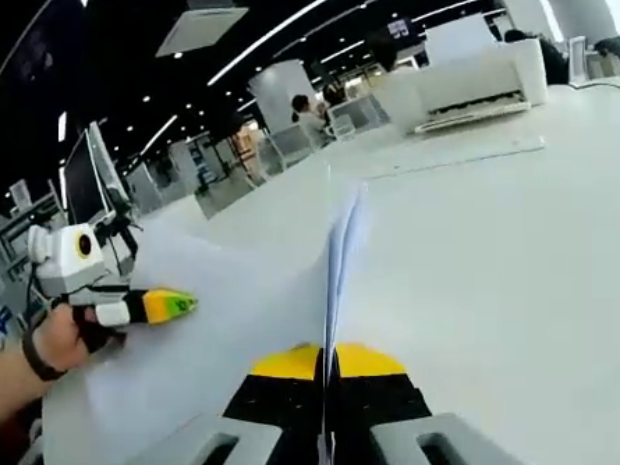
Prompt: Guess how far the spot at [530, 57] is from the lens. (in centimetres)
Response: Around 38.6 centimetres.

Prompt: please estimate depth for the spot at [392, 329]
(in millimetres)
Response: That's 159 millimetres.

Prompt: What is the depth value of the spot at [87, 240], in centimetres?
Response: I'd estimate 24.0 centimetres.

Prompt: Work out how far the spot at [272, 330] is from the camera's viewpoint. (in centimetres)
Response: Close to 20.6 centimetres.

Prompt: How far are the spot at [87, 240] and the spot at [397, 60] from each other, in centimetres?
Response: Roughly 292.5 centimetres.

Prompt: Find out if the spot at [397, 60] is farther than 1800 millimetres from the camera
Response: Yes

